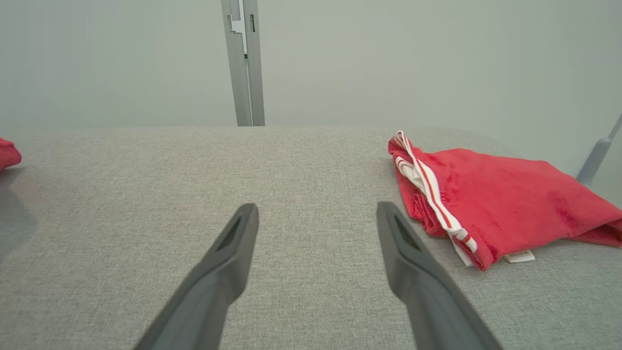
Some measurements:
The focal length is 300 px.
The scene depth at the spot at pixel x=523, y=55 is 27.2 inches.
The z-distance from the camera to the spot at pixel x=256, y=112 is 28.7 inches.
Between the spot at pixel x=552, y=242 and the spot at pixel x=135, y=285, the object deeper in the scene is the spot at pixel x=552, y=242.
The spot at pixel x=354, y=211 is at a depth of 11.2 inches.
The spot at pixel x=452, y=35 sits 25.8 inches from the camera.
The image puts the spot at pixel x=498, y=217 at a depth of 10.1 inches.
